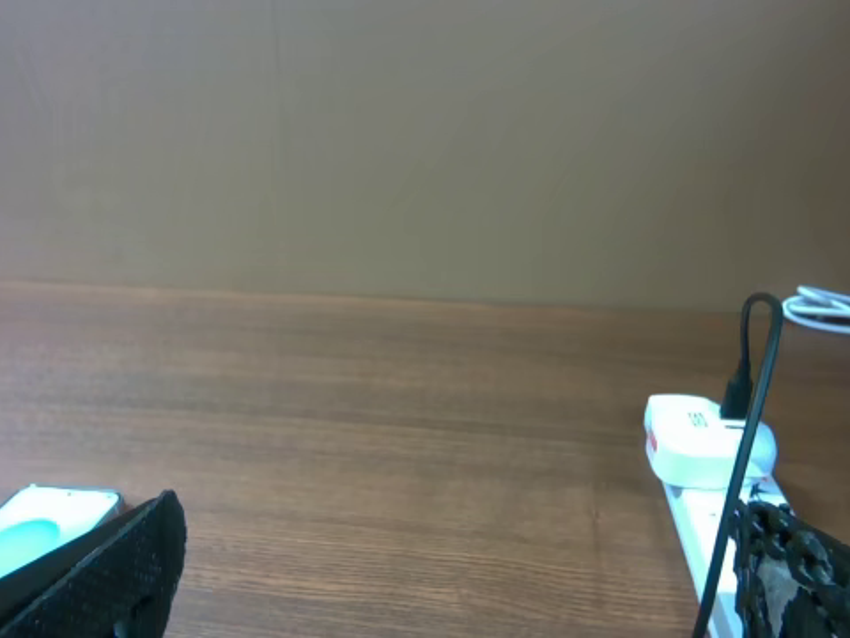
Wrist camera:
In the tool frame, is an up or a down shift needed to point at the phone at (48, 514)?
It's down.
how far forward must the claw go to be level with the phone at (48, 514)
The phone at (48, 514) is 18.0 cm ahead.
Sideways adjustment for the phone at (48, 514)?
24.1 cm to the left or so.
